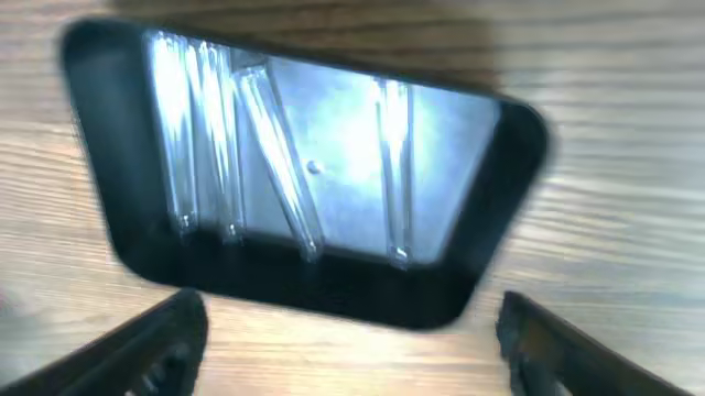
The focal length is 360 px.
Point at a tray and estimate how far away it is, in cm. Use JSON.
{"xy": [331, 292], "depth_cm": 20.5}
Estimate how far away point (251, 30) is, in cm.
15.8
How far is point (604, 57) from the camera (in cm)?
15.5
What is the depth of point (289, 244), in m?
0.220
